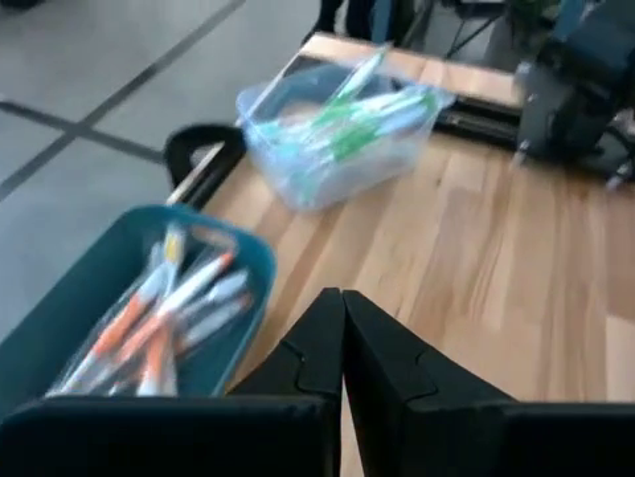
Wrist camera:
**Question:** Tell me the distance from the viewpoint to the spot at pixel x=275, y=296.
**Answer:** Close to 39.9 centimeters.

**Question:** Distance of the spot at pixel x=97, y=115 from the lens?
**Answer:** About 197.2 centimeters from the camera.

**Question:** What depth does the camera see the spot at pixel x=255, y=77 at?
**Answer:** Depth: 222.6 centimeters.

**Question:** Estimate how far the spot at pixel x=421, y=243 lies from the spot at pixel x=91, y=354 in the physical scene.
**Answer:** It's about 31.6 centimeters.

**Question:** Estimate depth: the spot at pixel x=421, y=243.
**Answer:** Roughly 44.6 centimeters.

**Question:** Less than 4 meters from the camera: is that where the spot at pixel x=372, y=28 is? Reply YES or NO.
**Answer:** YES

